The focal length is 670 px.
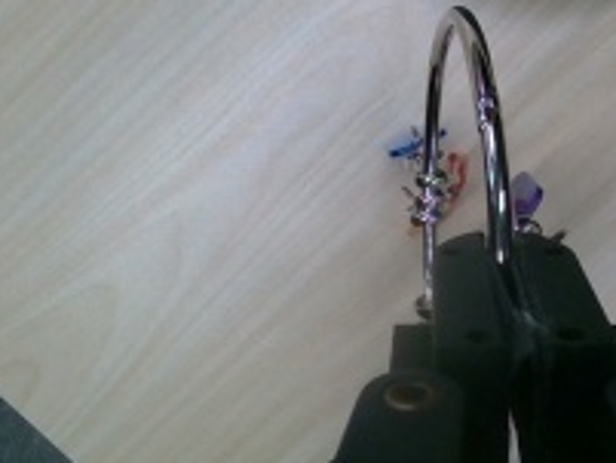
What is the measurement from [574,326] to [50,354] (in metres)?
0.273

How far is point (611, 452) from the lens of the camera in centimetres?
6.6

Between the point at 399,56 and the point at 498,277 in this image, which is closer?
the point at 498,277

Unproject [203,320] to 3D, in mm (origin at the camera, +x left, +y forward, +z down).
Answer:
(42, 294, 38)

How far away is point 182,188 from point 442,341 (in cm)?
21.7

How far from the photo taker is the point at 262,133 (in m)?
0.276

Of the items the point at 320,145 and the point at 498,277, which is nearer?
the point at 498,277

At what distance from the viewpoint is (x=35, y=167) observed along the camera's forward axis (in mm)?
294

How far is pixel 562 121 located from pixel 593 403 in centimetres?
20.3

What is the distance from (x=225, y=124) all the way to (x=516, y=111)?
11.7 cm

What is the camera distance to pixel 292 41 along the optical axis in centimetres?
26.8

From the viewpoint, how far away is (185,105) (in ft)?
0.915

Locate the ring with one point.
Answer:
(482,108)

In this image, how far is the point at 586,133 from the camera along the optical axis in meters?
0.254

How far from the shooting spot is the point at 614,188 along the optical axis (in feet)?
0.838

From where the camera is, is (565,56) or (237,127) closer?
(565,56)

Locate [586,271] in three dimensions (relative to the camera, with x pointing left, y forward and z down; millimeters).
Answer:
(-117, 263, 17)

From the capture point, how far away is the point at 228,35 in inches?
10.68
